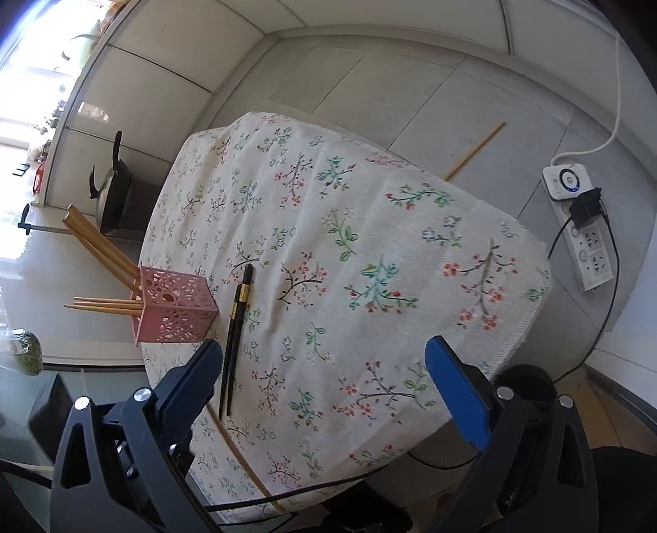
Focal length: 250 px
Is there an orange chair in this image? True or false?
false
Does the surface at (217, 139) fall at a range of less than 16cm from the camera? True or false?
false
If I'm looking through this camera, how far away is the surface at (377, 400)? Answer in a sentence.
The distance between the lens and the surface at (377, 400) is 17.2cm.
